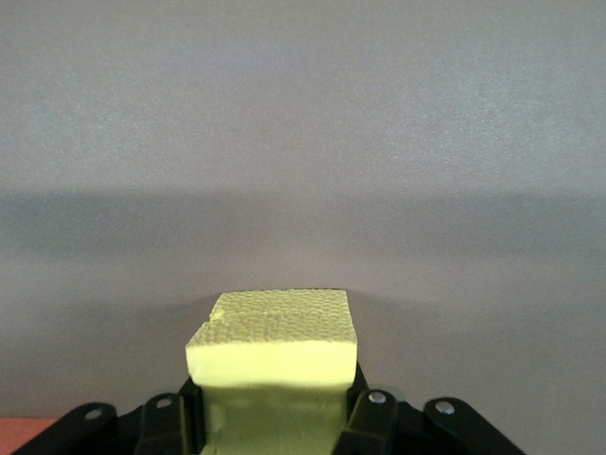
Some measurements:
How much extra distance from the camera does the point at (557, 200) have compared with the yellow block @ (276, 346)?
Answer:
approximately 60 mm
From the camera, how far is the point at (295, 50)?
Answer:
approximately 160 mm
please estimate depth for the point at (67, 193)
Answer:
approximately 168 mm
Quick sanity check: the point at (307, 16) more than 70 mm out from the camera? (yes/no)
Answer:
yes
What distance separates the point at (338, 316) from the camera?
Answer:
approximately 140 mm
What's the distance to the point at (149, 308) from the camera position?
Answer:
approximately 178 mm
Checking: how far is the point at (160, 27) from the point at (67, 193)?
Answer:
approximately 86 mm
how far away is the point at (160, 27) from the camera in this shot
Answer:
approximately 157 mm
